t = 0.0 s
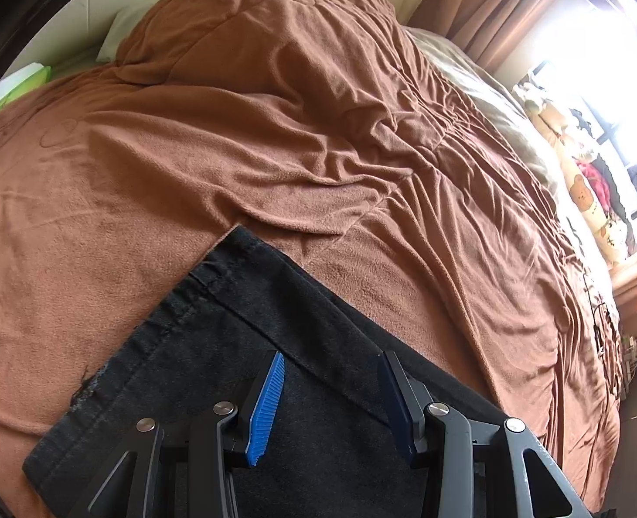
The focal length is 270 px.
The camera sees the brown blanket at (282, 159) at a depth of two hundred forty-nine millimetres.
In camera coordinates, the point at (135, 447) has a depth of forty-eight millimetres.
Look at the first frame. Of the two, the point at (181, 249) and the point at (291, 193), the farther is the point at (291, 193).
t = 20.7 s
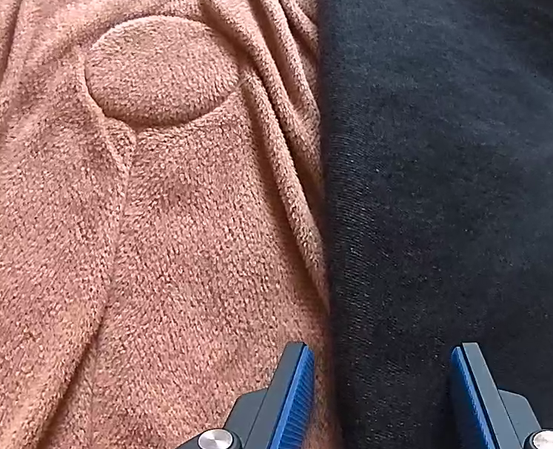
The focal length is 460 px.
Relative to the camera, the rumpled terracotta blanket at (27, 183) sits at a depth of one hundred sixteen millimetres.
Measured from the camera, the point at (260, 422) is eighty-five millimetres away.
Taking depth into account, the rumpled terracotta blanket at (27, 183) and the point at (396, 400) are one hundred sixteen millimetres apart.
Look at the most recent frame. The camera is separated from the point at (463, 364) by ninety-nine millimetres.
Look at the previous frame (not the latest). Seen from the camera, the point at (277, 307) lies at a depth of one hundred sixty-two millimetres.
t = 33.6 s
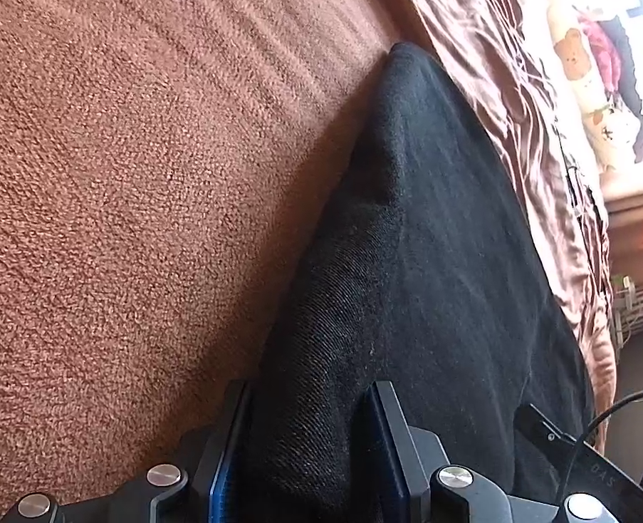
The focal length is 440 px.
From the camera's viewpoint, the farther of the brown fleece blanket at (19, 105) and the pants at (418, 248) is the pants.
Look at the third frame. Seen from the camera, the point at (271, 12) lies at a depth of one hundred eighty-four millimetres.
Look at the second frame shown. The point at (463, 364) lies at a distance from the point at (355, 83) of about ninety-five millimetres.
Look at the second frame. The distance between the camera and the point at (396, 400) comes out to one hundred three millimetres.
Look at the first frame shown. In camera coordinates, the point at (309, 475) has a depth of one hundred nineteen millimetres.
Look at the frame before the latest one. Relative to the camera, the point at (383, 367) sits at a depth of one hundred seven millimetres.
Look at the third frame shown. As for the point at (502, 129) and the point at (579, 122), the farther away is the point at (579, 122).
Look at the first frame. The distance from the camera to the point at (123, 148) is one hundred seventy-four millimetres.
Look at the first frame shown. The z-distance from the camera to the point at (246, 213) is one hundred ninety-six millimetres.
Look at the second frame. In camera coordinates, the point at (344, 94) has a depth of one hundred forty-two millimetres.
